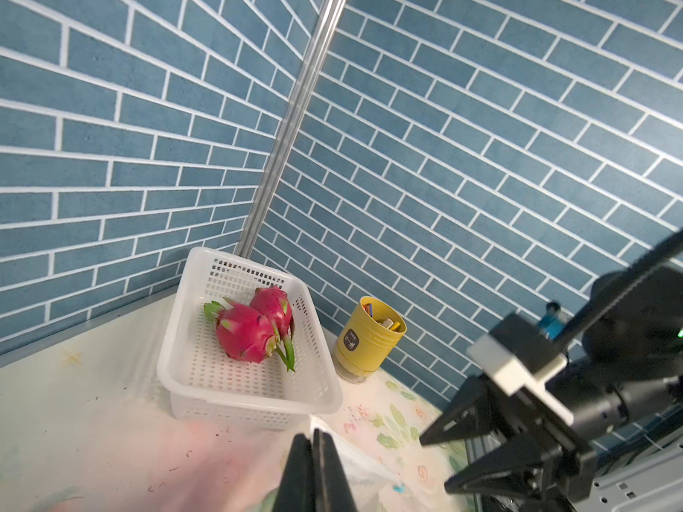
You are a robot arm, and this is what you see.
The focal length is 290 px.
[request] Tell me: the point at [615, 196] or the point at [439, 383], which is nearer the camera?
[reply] point at [615, 196]
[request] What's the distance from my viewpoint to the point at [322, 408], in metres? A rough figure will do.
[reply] 0.39
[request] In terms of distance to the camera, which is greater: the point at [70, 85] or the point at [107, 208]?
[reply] point at [107, 208]
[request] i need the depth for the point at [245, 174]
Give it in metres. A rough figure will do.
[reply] 0.66
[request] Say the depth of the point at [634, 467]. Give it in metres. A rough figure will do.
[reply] 0.59
